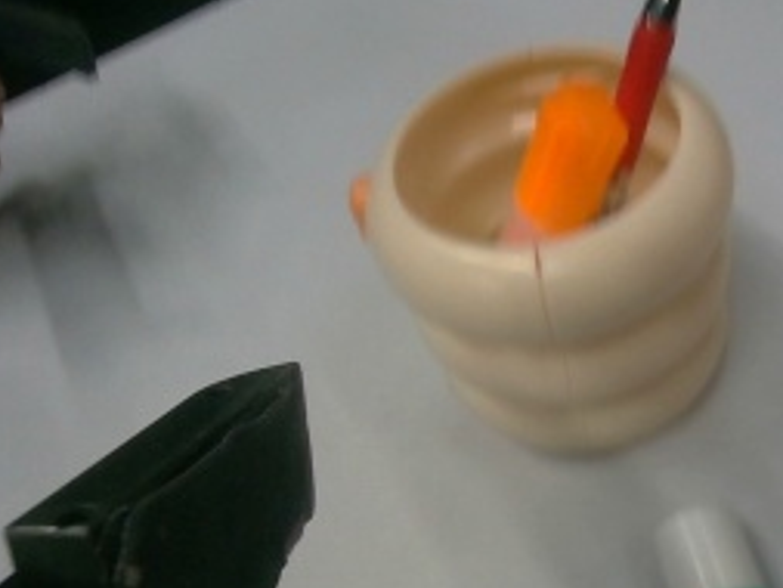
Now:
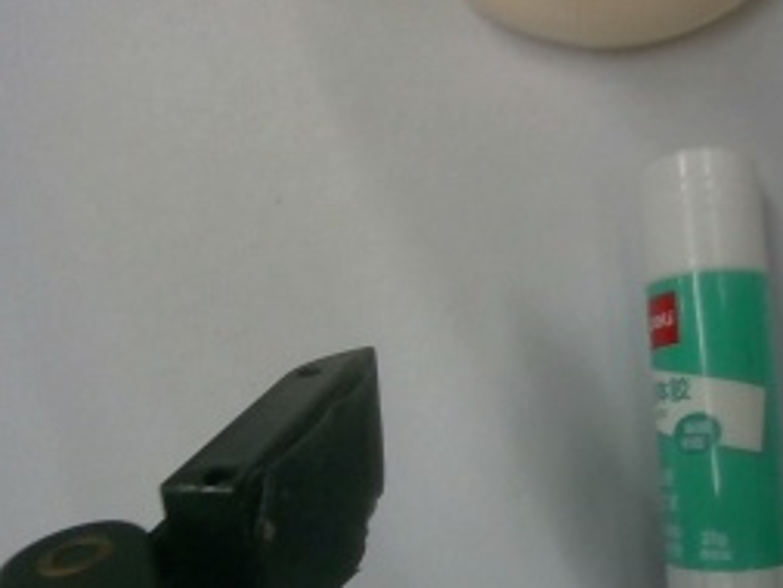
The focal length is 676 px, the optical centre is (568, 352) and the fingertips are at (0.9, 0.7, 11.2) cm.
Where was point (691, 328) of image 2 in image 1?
out of view
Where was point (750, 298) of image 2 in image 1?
out of view
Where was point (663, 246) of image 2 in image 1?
[683, 583]
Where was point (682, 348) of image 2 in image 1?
out of view
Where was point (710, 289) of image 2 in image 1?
out of view
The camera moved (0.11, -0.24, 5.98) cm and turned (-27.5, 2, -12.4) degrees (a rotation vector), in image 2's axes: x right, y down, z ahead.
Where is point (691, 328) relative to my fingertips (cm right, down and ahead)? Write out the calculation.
Match in image 1: out of view, so can't triangulate
Depth: about 13.0 cm
Right of the camera = (x - centre x) * depth / focal length = (691 - 568) * 13.0 / 676 = 2.4 cm
Down from the camera = (y - centre y) * depth / focal length = (328 - 352) * 13.0 / 676 = -0.5 cm
From the fingertips = (right, down, depth) - fingertips = (2.4, -0.5, 13.0) - (0.9, 0.7, 11.2) = (1.5, -1.2, 1.8) cm
If I closed now, would that point be between the fingertips? no
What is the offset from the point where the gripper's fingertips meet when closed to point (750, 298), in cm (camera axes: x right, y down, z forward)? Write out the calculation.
Match in image 1: out of view, so can't triangulate
Depth: about 13.0 cm
Right of the camera = (x - centre x) * depth / focal length = (750 - 568) * 13.0 / 676 = 3.5 cm
Down from the camera = (y - centre y) * depth / focal length = (298 - 352) * 13.0 / 676 = -1.0 cm
From the fingertips = (right, down, depth) - fingertips = (3.5, -1.0, 13.0) - (0.9, 0.7, 11.2) = (2.6, -1.7, 1.8) cm
If I closed now, would that point be between the fingertips? no
